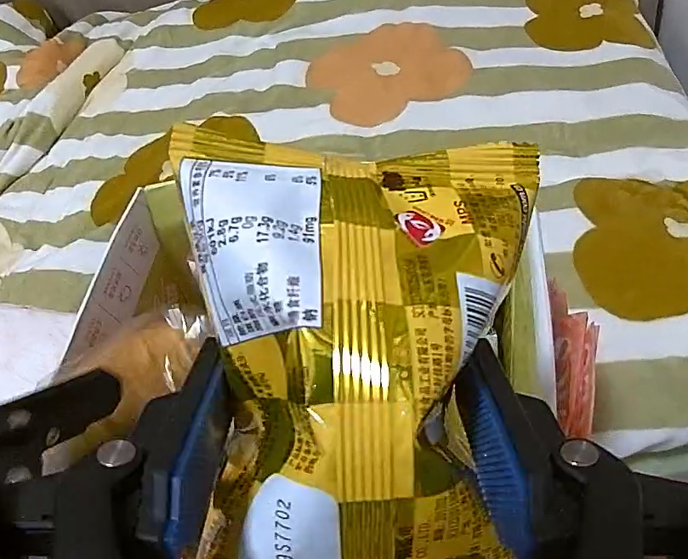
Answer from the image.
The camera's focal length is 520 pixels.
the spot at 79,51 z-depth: 114.1 cm
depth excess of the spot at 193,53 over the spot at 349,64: 14.4 cm
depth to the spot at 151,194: 33.5 cm
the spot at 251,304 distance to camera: 10.4 cm
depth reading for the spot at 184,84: 97.6 cm
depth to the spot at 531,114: 73.0 cm
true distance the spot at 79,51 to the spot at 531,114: 111.6 cm
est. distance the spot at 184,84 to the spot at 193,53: 10.8 cm
